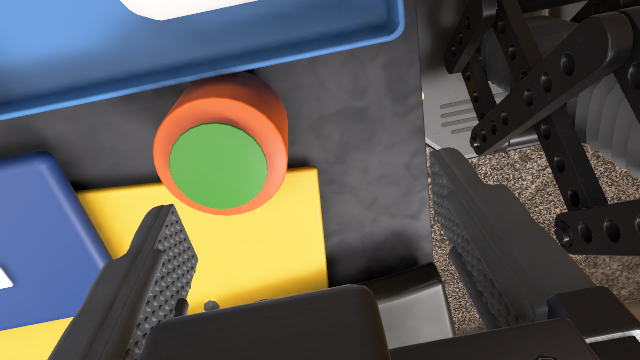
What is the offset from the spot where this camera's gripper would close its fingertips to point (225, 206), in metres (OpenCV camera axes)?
(-0.064, 0.009, 0.145)

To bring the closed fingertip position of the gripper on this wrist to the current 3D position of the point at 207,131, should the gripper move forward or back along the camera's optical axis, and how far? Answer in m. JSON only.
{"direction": "forward", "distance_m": 0.116}

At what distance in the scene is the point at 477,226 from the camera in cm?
10.9

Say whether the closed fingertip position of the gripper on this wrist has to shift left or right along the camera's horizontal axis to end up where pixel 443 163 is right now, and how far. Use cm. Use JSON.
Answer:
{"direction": "right", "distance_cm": 4.6}

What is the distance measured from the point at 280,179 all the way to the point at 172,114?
8.8 centimetres

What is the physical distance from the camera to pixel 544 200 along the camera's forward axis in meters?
1.352

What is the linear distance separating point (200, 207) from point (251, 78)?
0.110 meters

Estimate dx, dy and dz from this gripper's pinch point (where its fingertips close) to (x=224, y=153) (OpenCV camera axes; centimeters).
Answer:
(-6.0, -2.9, 12.3)

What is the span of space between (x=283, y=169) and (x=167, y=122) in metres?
0.086

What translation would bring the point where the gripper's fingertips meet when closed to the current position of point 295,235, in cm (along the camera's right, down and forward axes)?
(-2.0, 4.5, 25.8)

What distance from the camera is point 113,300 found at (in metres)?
0.111

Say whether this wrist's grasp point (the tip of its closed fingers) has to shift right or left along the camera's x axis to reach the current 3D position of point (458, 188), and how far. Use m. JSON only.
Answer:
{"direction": "right", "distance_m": 0.047}

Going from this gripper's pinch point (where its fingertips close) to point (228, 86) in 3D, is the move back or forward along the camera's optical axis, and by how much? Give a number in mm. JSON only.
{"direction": "forward", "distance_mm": 140}

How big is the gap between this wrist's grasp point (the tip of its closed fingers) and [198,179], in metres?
0.154

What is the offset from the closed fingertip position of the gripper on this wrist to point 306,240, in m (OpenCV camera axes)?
(-0.009, 0.051, 0.262)

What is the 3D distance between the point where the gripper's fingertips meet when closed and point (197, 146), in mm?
146

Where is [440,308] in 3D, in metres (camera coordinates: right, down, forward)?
(0.123, 0.132, 0.423)

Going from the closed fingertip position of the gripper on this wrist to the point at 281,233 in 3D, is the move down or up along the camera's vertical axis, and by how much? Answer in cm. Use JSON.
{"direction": "down", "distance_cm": 4.3}

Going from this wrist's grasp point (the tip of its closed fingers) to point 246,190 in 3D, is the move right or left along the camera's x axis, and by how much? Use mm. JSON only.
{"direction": "left", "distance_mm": 48}

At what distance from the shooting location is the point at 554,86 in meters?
0.462
